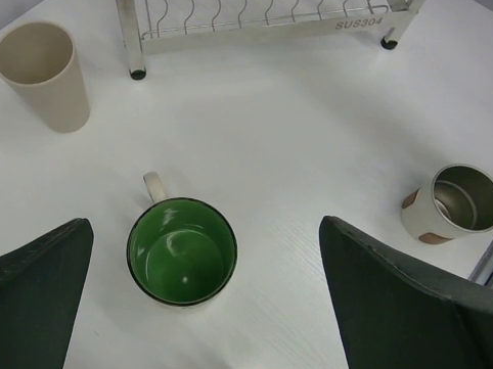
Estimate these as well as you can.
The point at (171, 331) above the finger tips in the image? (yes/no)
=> no
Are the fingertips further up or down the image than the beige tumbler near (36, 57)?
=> down
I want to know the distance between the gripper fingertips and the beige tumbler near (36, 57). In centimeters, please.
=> around 41.6 cm
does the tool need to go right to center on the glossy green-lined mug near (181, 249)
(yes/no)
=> no
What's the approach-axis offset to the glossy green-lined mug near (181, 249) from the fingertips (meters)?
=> around 0.154 m
